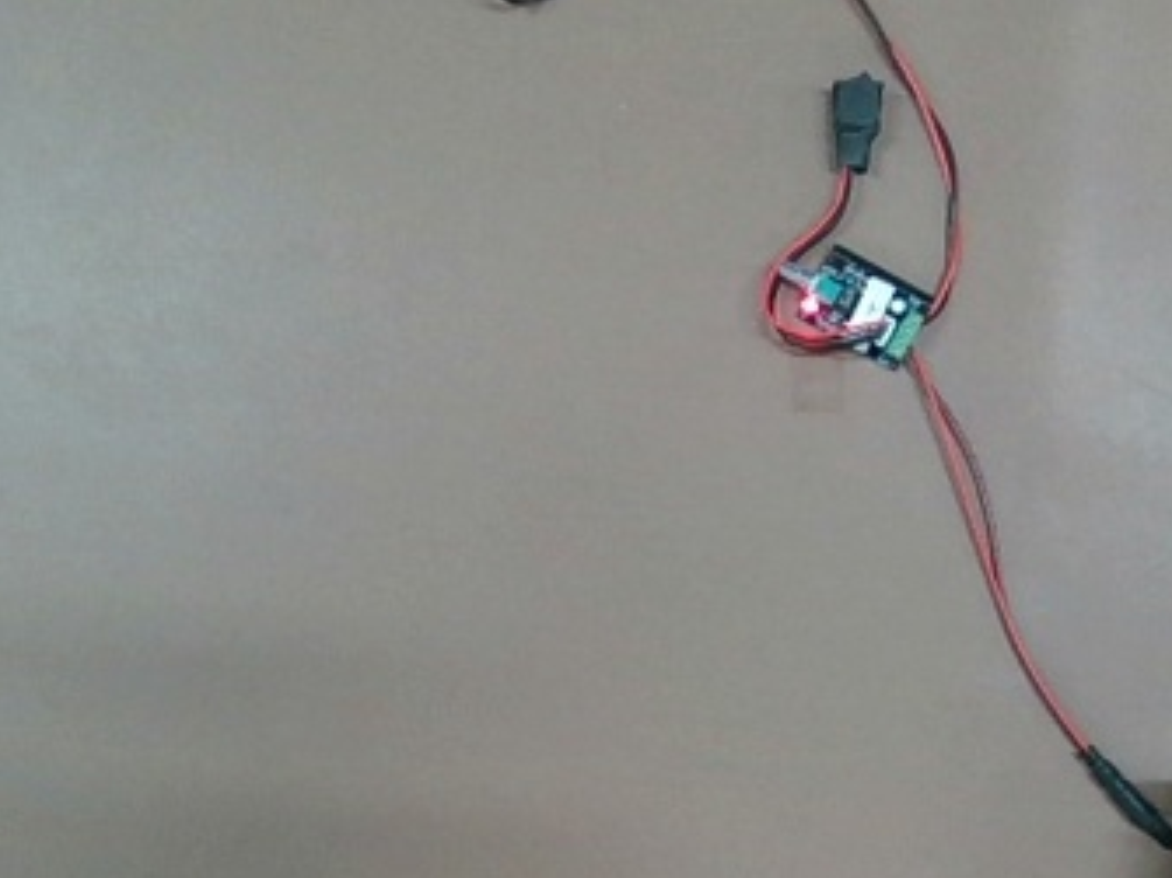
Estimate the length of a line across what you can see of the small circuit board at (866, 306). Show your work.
Physical size ~ 5.0 cm
Opposite edges: (813, 276), (916, 335)
Size in the image = sqrt((916 - 813)**2 + (335 - 276)**2) = 119 px
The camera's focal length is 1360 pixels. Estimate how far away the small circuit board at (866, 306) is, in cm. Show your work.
Depth = focal length * physical size / size in the image = 1360 * 5.0 / 119 = 57.1 cm
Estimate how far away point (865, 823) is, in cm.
60.6
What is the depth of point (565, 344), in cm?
58.1
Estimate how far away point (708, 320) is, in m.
0.582
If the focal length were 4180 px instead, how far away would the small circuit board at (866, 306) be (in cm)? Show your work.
Depth = focal length * physical size / size in the image = 4180 * 5.0 / 119 = 175.6 cm
